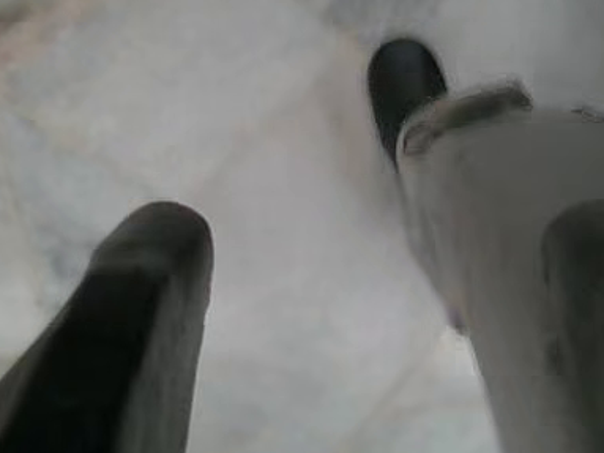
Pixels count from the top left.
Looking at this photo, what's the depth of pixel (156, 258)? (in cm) 8.0 centimetres
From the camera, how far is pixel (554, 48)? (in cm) 54.5 centimetres
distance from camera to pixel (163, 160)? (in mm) 593 millimetres
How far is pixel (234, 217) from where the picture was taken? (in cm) 60.0 centimetres
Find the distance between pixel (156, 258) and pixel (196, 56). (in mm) 518 millimetres
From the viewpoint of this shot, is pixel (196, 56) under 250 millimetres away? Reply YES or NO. NO
